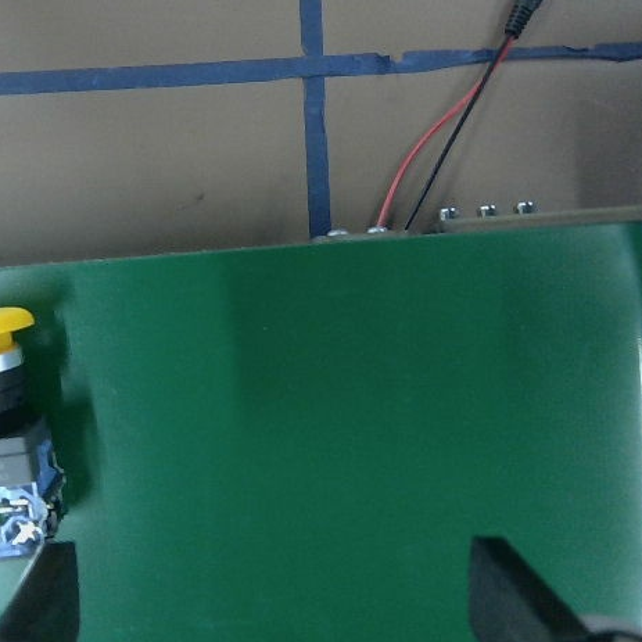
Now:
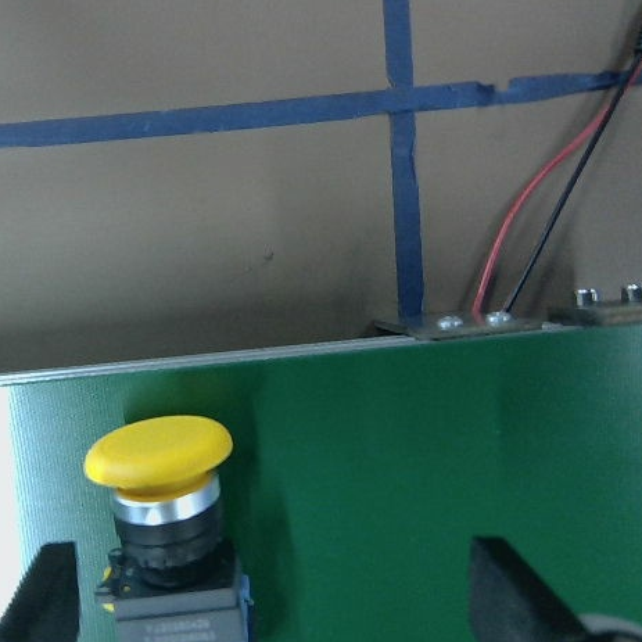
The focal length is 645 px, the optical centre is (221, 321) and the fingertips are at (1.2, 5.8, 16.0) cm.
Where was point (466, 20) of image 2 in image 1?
[368, 2]
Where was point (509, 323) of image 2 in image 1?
[383, 233]
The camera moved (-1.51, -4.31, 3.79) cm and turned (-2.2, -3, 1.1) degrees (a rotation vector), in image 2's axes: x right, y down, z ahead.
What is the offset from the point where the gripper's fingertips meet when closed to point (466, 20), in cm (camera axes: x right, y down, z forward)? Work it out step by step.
Match in image 1: (368, 2)
Lens distortion: small
Without the rotation = (368, 2) rotated by (2.2, 3, -1.1) degrees = (401, -37)
Disparity in x = 401 - 466 = -65 px
Pixels from centre = 401 - 221 = 180 px
Depth = (focal length * move right - pixels from centre * move ahead) / disparity = (645 * (-1.51) - 180 * 3.79) / (-65) = (-973.95 - 682.2) / (-65) = -1656.15 / (-65) = 25.5 cm
Right of the camera = (x - centre x) * depth / focal length = (466 - 221) * 25.5 / 645 = 9.7 cm
Down from the camera = (y - centre y) * depth / focal length = (20 - 321) * 25.5 / 645 = -11.9 cm
From the fingertips = (right, down, depth) - fingertips = (9.7, -11.9, 25.5) - (1.2, 5.8, 16.0) = (8.5, -17.7, 9.5) cm
Is that point where the fingertips would close? no
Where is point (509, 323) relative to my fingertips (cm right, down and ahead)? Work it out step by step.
Match in image 1: (383, 233)
Lens distortion: small
Without the rotation = (383, 233) rotated by (2.2, 3, -1.1) degrees = (419, 203)
Disparity in y = 203 - 323 = -120 px
Pixels from centre = 203 - 321 = -118 px
Depth = (focal length * move down - pixels from centre * move ahead) / disparity = (645 * (-4.31) - (-118) * 3.79) / (-120) = (-2779.95 - (-447.22)) / (-120) = -2332.73 / (-120) = 19.4 cm
Right of the camera = (x - centre x) * depth / focal length = (509 - 221) * 19.4 / 645 = 8.7 cm
Down from the camera = (y - centre y) * depth / focal length = (323 - 321) * 19.4 / 645 = 0.1 cm
From the fingertips = (right, down, depth) - fingertips = (8.7, 0.1, 19.4) - (1.2, 5.8, 16.0) = (7.5, -5.7, 3.4) cm
Is that point where the fingertips would close? no
